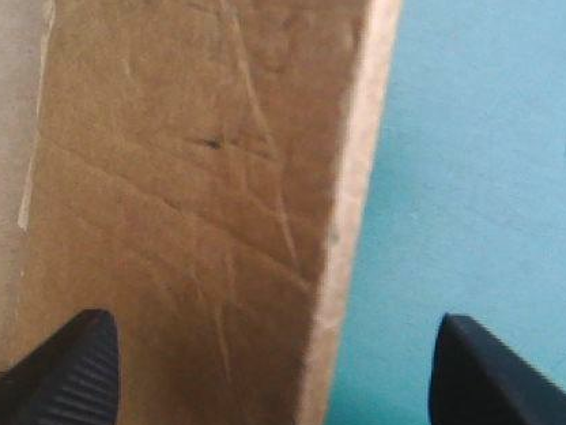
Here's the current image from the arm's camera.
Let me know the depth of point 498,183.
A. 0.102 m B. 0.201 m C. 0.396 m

B.

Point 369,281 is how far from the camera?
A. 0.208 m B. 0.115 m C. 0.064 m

A.

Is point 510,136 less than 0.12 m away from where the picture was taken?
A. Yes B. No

B.

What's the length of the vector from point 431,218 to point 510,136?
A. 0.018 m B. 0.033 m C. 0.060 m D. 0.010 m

B.

